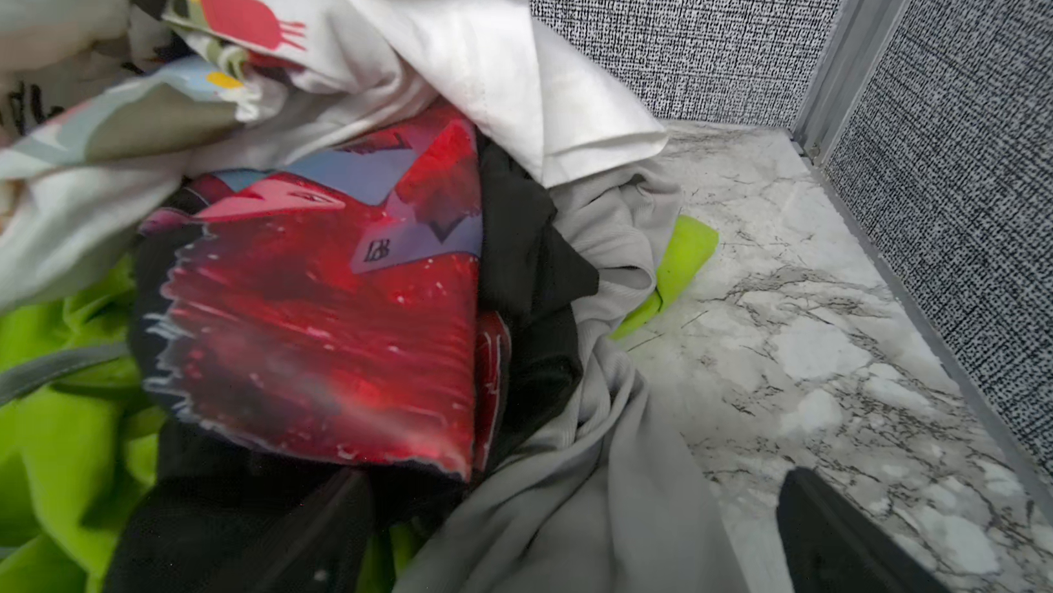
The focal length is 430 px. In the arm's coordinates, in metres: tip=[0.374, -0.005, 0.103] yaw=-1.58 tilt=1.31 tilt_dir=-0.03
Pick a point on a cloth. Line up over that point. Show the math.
Cloth: at (583, 550)
Where the gripper would land: (564, 543)
Gap right in the picture: about 0.005 m
Gap up in the picture: about -0.002 m
Picture right, in the arm's axes = (cos(yaw), sin(yaw)) = (cos(-1.58), sin(-1.58)) = (-0.009, -1.000)
Picture up, in the arm's axes = (-sin(yaw), cos(yaw)) = (1.000, -0.009)
Move = gap right * picture right + gap up * picture up = 0.005 * (-0.009, -1.000) + (-0.002) * (1.000, -0.009) = (-0.002, -0.005) m
New position = tip + move = (0.374, -0.005) + (-0.002, -0.005) = (0.372, -0.010) m
Distance to move = sqrt((-0.002)^2 + (-0.005)^2) = 0.005 m
Lined up before moving (within 0.02 m)? 0.005 < 0.02, so yes
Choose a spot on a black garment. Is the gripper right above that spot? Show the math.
Black garment: at (531, 270)
Where the gripper would land: (564, 543)
Gap right in the picture: about -0.013 m
Gap up in the picture: about 0.063 m
Picture right, in the arm's axes = (cos(yaw), sin(yaw)) = (cos(-1.58), sin(-1.58)) = (-0.009, -1.000)
Picture up, in the arm's axes = (-sin(yaw), cos(yaw)) = (1.000, -0.009)
Move = gap right * picture right + gap up * picture up = -0.013 * (-0.009, -1.000) + 0.063 * (1.000, -0.009) = (0.063, 0.012) m
New position = tip + move = (0.374, -0.005) + (0.063, 0.012) = (0.437, 0.007) m
Distance to move = sqrt(0.063^2 + 0.012^2) = 0.064 m
Lined up (within 0.02 m)? 0.064 >= 0.02, so no
